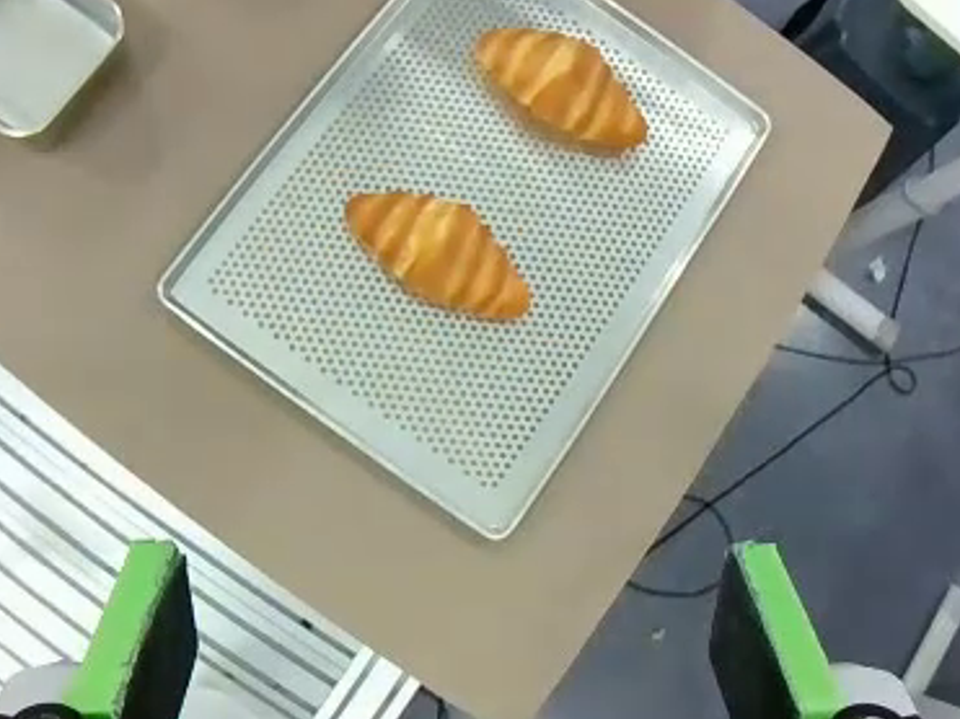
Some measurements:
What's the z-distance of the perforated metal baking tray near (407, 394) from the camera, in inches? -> roughly 26.2 in
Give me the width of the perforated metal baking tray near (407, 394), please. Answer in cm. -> roughly 31.0 cm
